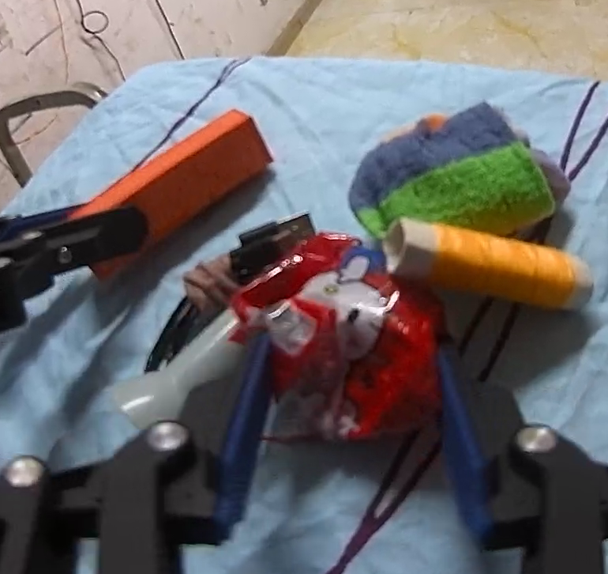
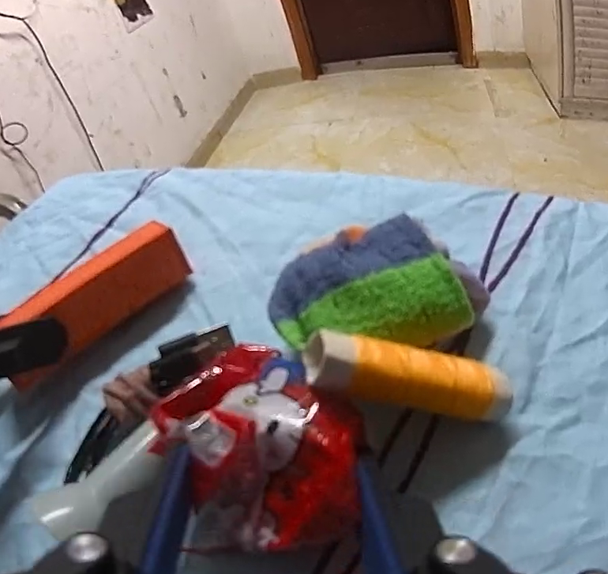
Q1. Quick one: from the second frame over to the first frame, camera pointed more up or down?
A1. down

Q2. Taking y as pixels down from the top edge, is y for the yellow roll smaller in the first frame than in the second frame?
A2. yes

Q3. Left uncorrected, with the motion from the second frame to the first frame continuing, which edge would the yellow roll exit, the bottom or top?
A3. top

